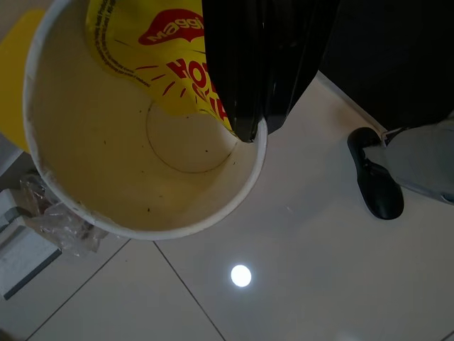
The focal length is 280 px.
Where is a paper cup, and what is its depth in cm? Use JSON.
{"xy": [145, 173], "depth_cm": 15.5}
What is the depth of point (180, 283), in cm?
58.8
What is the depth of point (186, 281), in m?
0.605
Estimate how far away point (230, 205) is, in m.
0.097
